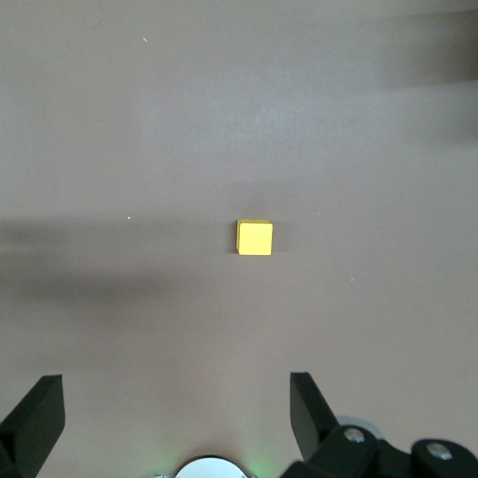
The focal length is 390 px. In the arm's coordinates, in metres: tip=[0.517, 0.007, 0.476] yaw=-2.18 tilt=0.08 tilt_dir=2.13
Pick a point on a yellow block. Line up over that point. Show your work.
Yellow block: at (254, 241)
Where the gripper would land: (202, 221)
Offset right in the image ≈ 0.082 m
Offset up in the image ≈ -0.025 m
Image right, in the arm's axes = (cos(yaw), sin(yaw)) = (cos(-2.18), sin(-2.18)) = (-0.572, -0.820)
Image up, in the arm's axes = (-sin(yaw), cos(yaw)) = (0.820, -0.572)
Move = offset right · image right + offset up · image up = 0.082 · (-0.572, -0.820) + (-0.025) · (0.820, -0.572) = (-0.067, -0.053) m
Goal = tip + move = (0.517, 0.007) + (-0.067, -0.053) = (0.450, -0.046) m
Distance to move = √((-0.067)² + (-0.053)²) = 0.085 m
Lined up to begin with (within 0.02 m)? 0.085 ≥ 0.02, so no
